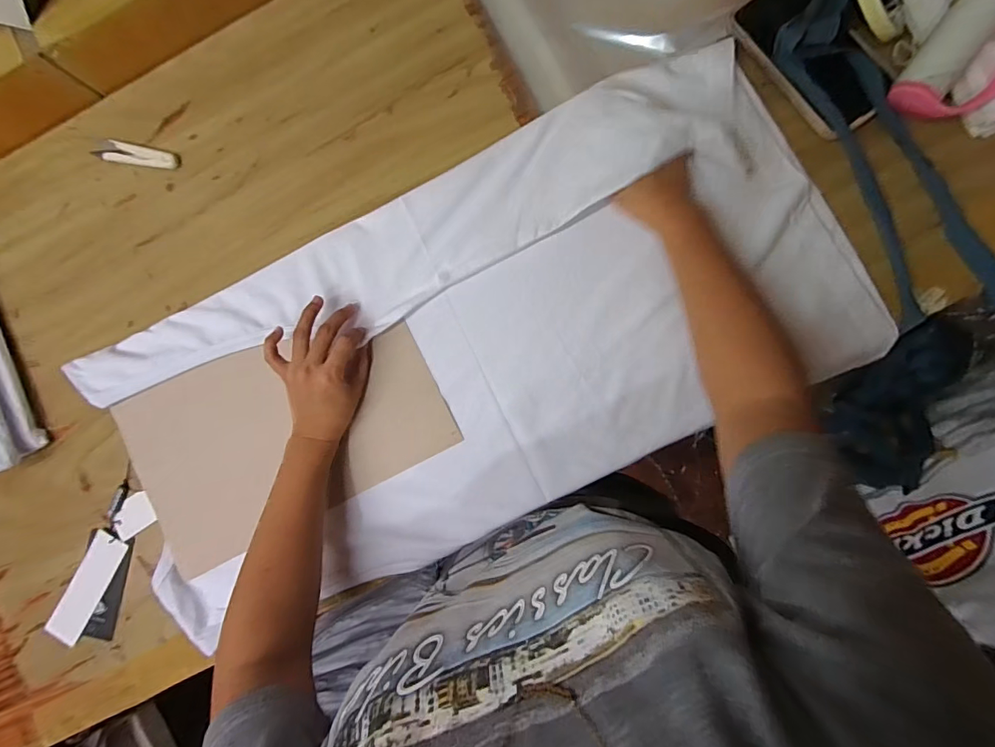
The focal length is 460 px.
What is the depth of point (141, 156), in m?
0.49
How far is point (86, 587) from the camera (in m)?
0.48
